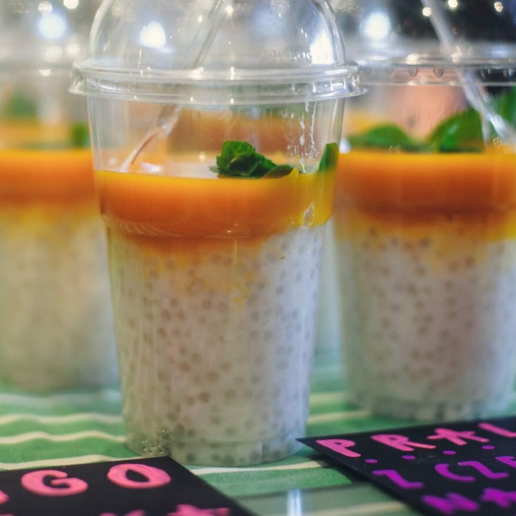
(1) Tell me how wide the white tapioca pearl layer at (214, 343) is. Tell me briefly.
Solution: Edge to edge, the white tapioca pearl layer at (214, 343) spans 7.9 cm.
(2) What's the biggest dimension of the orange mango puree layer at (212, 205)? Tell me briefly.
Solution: The longest side of the orange mango puree layer at (212, 205) is approximately 8.0 cm.
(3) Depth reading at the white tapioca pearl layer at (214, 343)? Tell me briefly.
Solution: The distance from the camera to the white tapioca pearl layer at (214, 343) is 54.6 cm.
